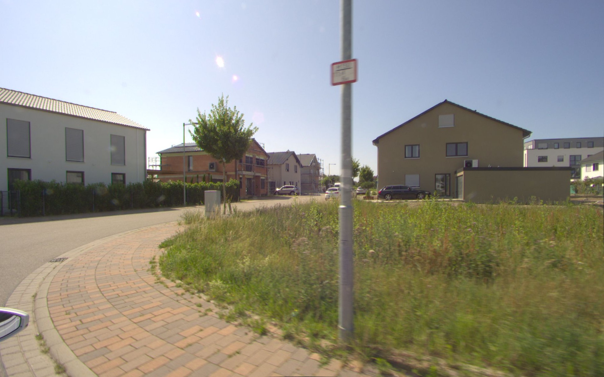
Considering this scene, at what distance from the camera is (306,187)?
68896 millimetres

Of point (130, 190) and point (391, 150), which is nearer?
point (130, 190)

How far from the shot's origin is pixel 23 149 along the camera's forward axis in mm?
17921

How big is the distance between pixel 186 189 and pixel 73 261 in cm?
1887

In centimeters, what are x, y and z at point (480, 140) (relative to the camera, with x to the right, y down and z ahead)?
(1679, -487, 2917)

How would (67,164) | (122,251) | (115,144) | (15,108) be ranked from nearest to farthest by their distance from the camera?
(122,251)
(15,108)
(67,164)
(115,144)

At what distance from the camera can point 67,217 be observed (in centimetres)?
1580

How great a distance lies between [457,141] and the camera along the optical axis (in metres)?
29.8

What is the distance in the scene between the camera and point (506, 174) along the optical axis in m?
23.6

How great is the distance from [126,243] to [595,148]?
318 ft

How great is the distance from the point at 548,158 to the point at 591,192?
44.1 m

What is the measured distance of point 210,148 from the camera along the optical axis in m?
16.6

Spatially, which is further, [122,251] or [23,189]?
[23,189]

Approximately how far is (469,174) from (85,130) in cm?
2831

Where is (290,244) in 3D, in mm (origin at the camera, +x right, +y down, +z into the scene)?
(-297, 1197, 7653)

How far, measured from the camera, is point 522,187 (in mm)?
23223

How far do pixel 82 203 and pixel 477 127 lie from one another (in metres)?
32.2

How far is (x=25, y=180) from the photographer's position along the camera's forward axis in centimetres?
1598

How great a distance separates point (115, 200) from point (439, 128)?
2835 centimetres

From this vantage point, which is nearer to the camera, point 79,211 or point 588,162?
point 79,211

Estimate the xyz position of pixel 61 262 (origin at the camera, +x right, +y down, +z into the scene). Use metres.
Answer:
(-5.46, 1.48, 6.99)

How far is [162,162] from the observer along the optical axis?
138 feet

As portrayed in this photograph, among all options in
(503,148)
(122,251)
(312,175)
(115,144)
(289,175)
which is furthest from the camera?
(312,175)
